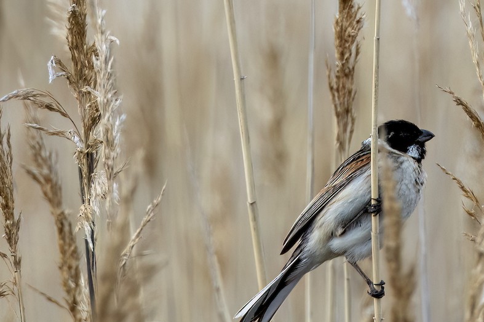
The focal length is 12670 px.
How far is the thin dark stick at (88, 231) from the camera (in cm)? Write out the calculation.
Edges: (81, 170), (93, 312)
Real span ≈ 7.0 cm
Apparent span = √((93 − 81)² + (312 − 170)²) = 143 px
Depth = focal length × real span / apparent span = 12670 × 7.0 / 143 = 620.2 cm
